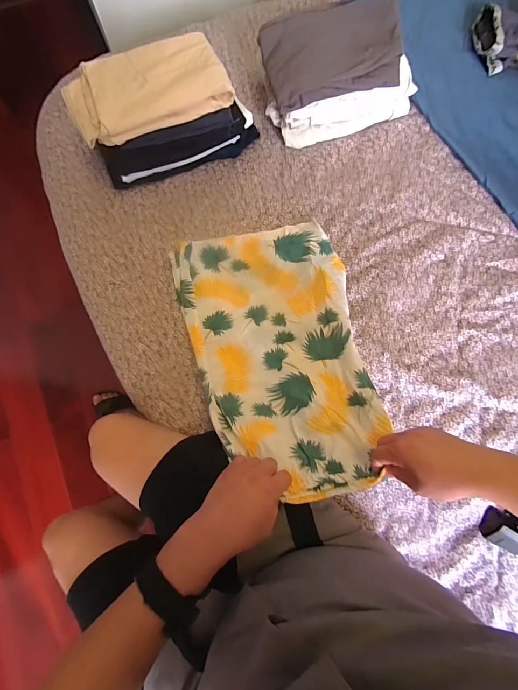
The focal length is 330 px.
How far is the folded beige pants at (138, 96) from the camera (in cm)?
58.4
